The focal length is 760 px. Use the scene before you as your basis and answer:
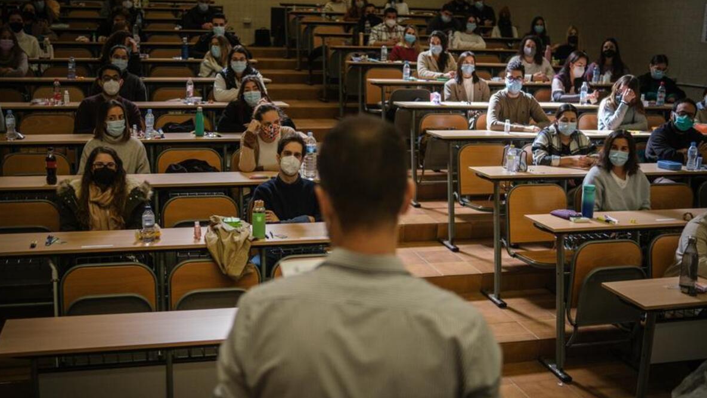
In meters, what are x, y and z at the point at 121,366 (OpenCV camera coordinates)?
(-0.94, 0.68, 3.07)

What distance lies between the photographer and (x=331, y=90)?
1052 centimetres

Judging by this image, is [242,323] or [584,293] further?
[584,293]

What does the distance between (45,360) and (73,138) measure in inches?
112

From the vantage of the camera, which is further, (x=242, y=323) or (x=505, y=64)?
(x=505, y=64)

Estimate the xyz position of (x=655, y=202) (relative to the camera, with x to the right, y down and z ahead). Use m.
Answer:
(2.33, 0.03, 5.84)

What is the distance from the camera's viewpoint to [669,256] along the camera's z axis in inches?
183

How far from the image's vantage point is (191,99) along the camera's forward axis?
304 inches

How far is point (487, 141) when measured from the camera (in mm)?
6749

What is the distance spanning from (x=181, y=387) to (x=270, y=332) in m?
2.04

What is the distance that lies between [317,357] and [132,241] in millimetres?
3101

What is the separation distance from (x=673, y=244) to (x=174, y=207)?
313 cm

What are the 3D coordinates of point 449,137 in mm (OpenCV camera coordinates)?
(796, -510, 6292)

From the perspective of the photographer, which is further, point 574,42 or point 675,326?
point 574,42

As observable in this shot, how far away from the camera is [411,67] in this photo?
9661 millimetres

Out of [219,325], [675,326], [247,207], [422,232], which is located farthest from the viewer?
[422,232]

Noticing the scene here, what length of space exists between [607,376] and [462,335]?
12.4 feet

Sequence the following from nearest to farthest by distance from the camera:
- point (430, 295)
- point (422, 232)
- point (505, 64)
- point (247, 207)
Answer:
point (430, 295), point (247, 207), point (422, 232), point (505, 64)

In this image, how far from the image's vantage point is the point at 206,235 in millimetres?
4016

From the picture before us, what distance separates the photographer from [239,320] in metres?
1.27

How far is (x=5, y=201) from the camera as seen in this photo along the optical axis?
4.69 metres

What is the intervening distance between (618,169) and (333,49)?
528 centimetres

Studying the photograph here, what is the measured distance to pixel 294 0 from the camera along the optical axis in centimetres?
1488
